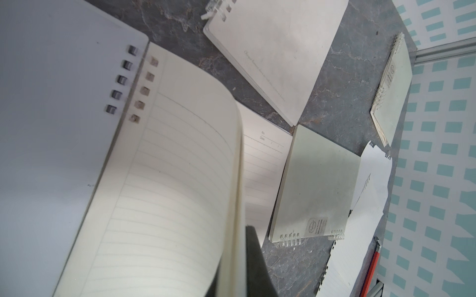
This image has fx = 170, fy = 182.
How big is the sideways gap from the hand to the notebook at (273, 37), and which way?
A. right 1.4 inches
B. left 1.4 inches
A

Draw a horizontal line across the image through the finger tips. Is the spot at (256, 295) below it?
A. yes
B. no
A

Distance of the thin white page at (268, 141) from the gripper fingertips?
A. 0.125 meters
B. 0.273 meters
A

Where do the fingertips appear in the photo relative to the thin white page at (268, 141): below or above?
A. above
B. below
B

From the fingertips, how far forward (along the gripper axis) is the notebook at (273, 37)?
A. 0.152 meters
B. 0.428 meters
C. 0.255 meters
A

